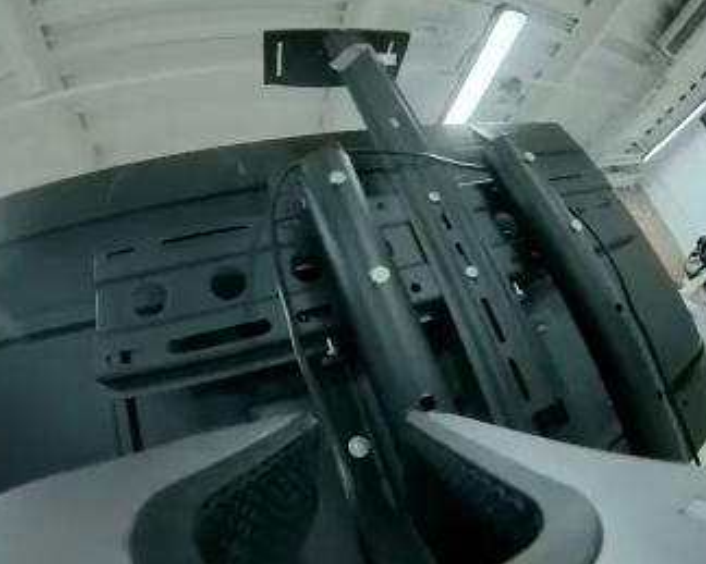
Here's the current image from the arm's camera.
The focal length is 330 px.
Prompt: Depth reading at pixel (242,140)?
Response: Around 189 cm.

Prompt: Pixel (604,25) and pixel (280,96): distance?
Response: Around 221 cm, point to point.

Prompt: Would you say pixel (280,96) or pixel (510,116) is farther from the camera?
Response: That's pixel (510,116).

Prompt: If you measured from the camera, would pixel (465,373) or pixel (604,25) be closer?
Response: Going with pixel (465,373).

